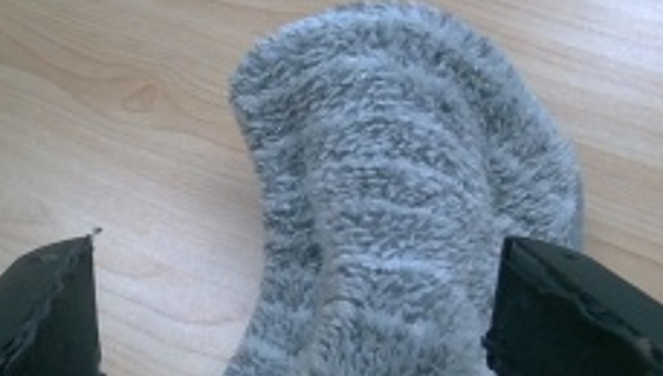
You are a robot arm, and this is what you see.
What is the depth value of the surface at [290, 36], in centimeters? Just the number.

15.9

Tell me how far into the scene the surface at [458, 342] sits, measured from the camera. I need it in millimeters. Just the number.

126

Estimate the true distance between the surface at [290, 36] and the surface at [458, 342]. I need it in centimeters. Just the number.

8.3

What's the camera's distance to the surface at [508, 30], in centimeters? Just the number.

25.1

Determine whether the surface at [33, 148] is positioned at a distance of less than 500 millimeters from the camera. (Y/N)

Y.

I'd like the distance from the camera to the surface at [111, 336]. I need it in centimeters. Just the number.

19.2

